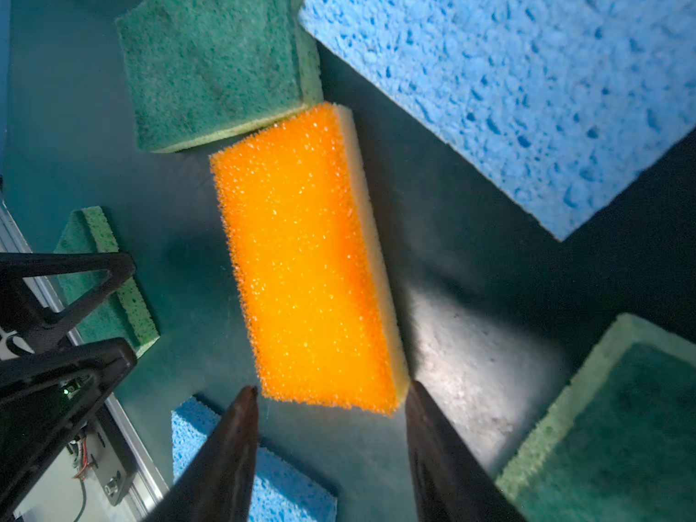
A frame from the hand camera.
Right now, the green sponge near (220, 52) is 14.0 centimeters from the gripper tips.
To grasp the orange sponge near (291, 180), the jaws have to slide left.
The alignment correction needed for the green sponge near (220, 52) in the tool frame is 4.7 centimeters left and 9.3 centimeters up.
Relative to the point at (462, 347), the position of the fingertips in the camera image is lower.
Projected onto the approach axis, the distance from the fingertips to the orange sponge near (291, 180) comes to 5.4 centimeters.
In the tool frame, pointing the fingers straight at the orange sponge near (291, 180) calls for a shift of 1.3 centimeters left and 5.1 centimeters up.
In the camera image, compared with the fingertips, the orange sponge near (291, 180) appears higher.
